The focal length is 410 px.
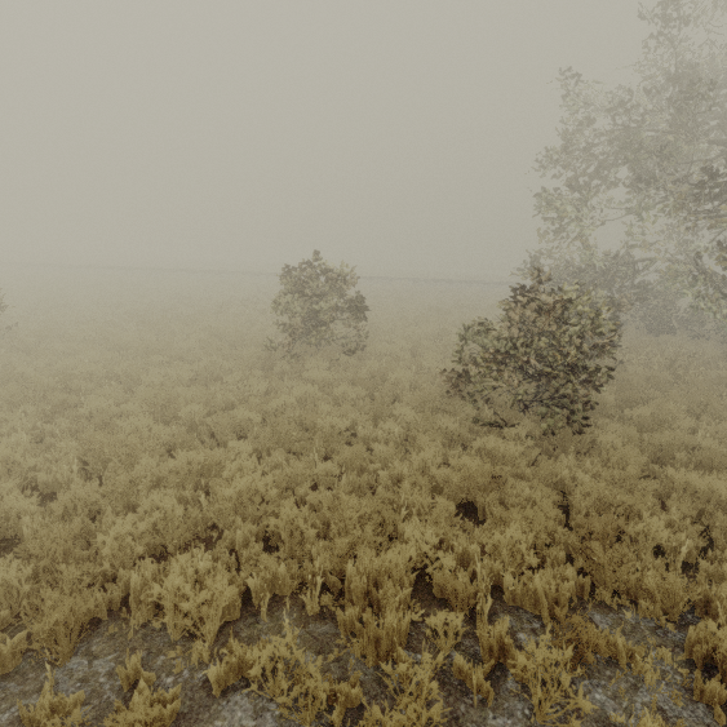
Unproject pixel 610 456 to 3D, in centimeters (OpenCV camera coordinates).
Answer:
(418, 158, 705)

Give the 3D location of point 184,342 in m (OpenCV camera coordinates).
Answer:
(-5.69, -0.66, 13.02)

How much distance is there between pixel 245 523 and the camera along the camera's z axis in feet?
16.6

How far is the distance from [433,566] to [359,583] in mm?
946

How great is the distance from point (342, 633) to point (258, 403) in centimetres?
586

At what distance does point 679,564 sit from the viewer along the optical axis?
510cm

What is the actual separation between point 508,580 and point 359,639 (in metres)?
1.83

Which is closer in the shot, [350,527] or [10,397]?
[350,527]

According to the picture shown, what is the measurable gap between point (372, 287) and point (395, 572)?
3014 cm

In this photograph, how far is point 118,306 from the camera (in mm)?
19101

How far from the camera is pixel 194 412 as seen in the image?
8.23 meters

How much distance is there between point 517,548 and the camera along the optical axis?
4.92 m

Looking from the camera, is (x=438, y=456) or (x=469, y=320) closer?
(x=438, y=456)

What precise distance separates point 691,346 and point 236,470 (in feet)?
59.5

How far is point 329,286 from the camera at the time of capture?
12.5 meters

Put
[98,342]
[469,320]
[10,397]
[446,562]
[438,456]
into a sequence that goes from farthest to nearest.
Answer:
[469,320] > [98,342] > [10,397] > [438,456] > [446,562]

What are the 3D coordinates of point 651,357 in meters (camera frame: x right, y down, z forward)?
(9.50, -0.21, 13.78)

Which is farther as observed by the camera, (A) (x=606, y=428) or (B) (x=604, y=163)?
(B) (x=604, y=163)

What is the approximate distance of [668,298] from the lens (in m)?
18.5

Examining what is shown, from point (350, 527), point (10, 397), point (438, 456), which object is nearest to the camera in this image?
point (350, 527)

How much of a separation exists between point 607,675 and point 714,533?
303 cm

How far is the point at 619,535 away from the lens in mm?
5823

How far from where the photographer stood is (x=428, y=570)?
4.63 m
